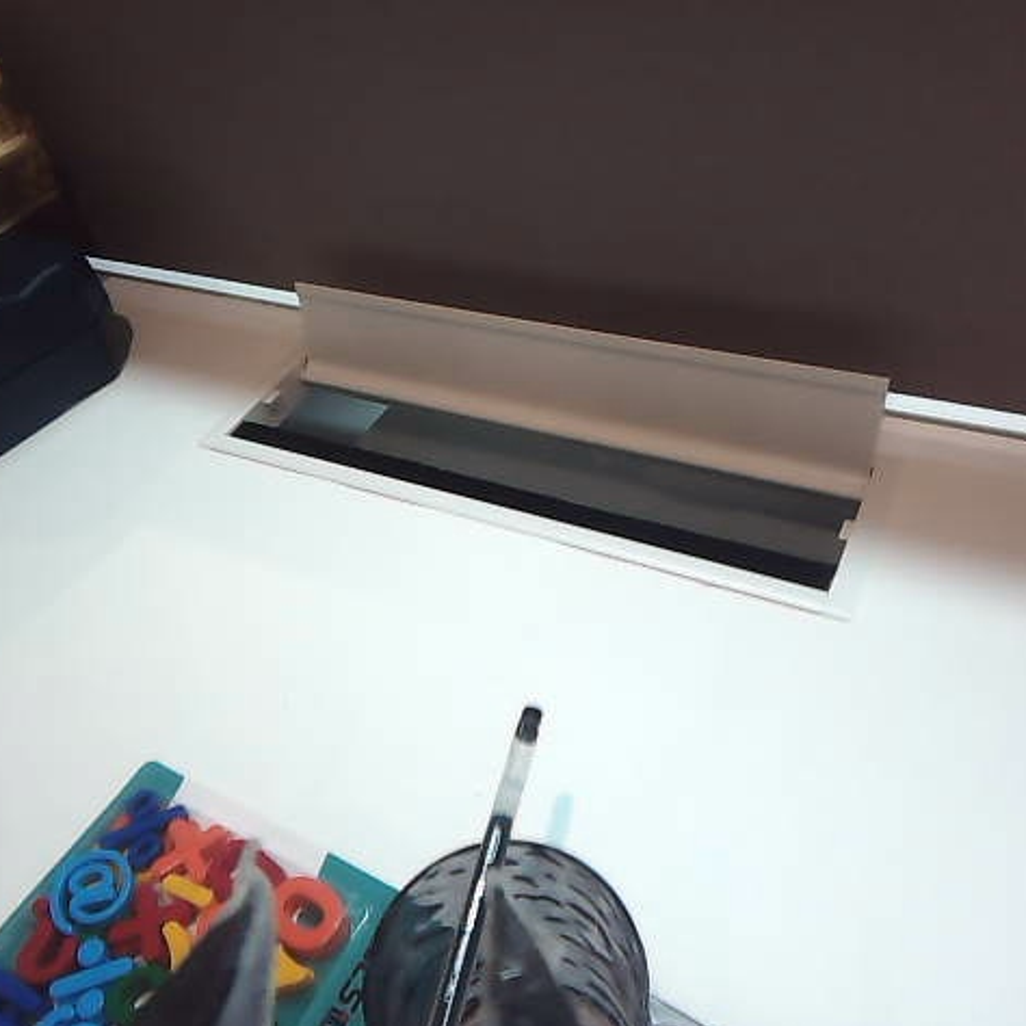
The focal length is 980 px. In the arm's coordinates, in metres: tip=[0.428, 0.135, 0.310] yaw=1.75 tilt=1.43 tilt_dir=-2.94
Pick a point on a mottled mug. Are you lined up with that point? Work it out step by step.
Mottled mug: at (600, 927)
Where the gripper would land if lowered vertically: below the image
Error right in the image ≈ 0.020 m
Error up in the image ≈ 0.088 m
Image right, in the arm's axes = (cos(yaw), sin(yaw)) = (cos(1.75), sin(1.75)) = (-0.178, 0.984)
Image up, in the arm's axes = (-sin(yaw), cos(yaw)) = (-0.984, -0.178)
Move = error right × image right + error up × image up = 0.020 × (-0.178, 0.984) + 0.088 × (-0.984, -0.178) = (-0.090, 0.004) m
Goal = tip + move = (0.428, 0.135) + (-0.090, 0.004) = (0.338, 0.139) m
Distance to move = √((-0.090)² + 0.004²) = 0.090 m
Lined up (within 0.02 m)? 0.090 ≥ 0.02, so no
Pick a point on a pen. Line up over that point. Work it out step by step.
Pen: at (494, 856)
Where the gripper would land if lowered vertically: below the image
Error right in the image ≈ -0.008 m
Error up in the image ≈ 0.105 m
Image right, in the arm's axes = (cos(yaw), sin(yaw)) = (cos(1.75), sin(1.75)) = (-0.178, 0.984)
Image up, in the arm's axes = (-sin(yaw), cos(yaw)) = (-0.984, -0.178)
Move = error right × image right + error up × image up = -0.008 × (-0.178, 0.984) + 0.105 × (-0.984, -0.178) = (-0.102, -0.027) m
Goal = tip + move = (0.428, 0.135) + (-0.102, -0.027) = (0.326, 0.108) m
Distance to move = √((-0.102)² + (-0.027)²) = 0.106 m
Lined up before the move (within 0.02 m)? 0.106 ≥ 0.02, so no
